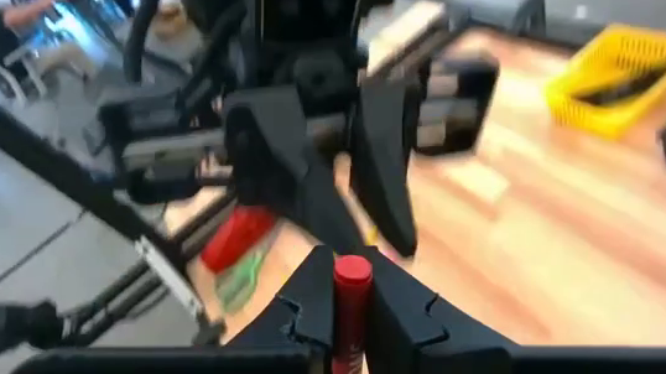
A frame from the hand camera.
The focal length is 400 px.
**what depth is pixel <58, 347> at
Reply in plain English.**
The depth of pixel <58, 347> is 66.8 centimetres.

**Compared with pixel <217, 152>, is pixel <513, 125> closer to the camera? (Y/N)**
N.

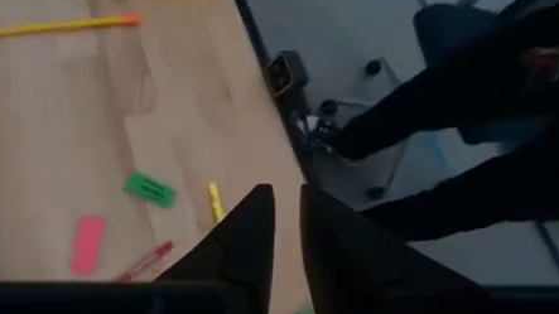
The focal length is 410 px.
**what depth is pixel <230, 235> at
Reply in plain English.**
The depth of pixel <230, 235> is 7.5 centimetres.

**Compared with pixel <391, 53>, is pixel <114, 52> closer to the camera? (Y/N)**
Y.

